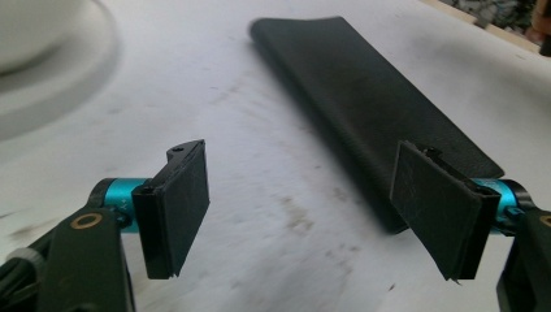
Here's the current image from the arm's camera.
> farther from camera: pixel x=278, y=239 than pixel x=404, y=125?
No.
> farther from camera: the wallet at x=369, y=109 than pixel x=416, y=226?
Yes.
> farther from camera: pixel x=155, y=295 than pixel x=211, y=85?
No.
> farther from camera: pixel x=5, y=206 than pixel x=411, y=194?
Yes.
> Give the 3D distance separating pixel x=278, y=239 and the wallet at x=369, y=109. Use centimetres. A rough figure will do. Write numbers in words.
Ten centimetres.
